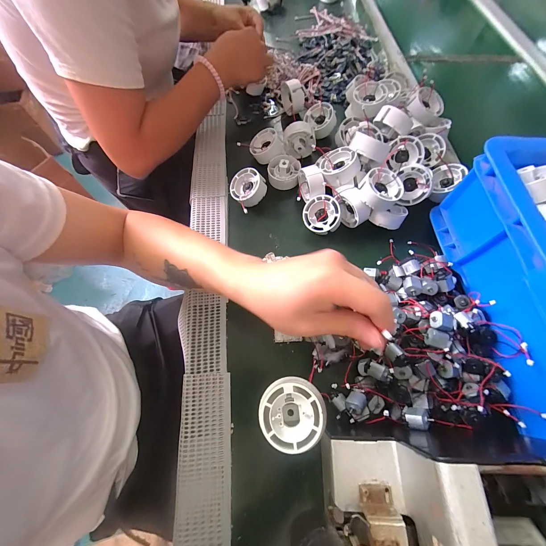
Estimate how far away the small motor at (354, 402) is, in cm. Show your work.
Edge pixels: (356, 389), (356, 415)
Physical size ≈ 2.8 cm
Size in the image = 415 - 389 = 26 px
Focal length ≈ 250 px
Distance from the camera = focal length × physical size / size in the image = 250 × 2.8 / 26 = 26.9 cm
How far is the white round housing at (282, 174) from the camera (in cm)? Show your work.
Edge pixels: (284, 154), (284, 190)
Physical size ≈ 6.2 cm
Size in the image = 190 - 154 = 36 px
Distance from the camera = focal length × physical size / size in the image = 250 × 6.2 / 36 = 43.1 cm
